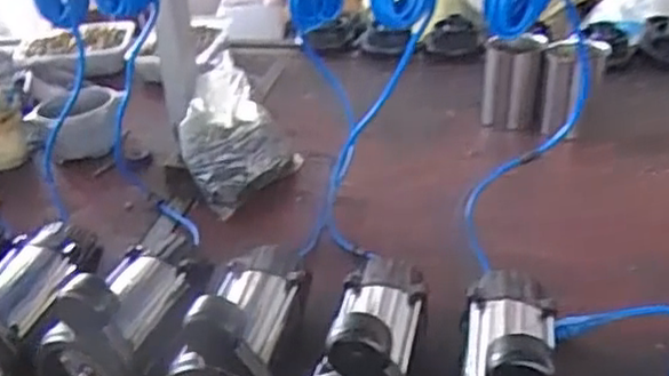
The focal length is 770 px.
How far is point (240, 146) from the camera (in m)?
1.082
